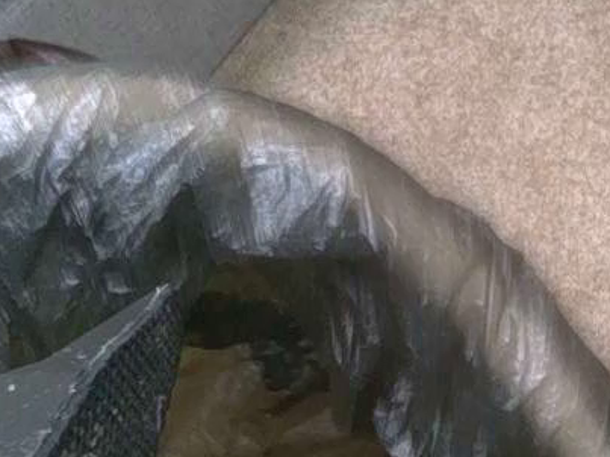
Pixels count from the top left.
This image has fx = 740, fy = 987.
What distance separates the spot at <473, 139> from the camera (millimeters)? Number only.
633
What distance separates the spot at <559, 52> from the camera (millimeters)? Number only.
624
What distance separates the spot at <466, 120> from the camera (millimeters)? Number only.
648
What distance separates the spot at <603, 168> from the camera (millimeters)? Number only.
554
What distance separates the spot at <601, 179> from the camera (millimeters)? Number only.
551
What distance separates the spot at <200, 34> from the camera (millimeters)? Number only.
748
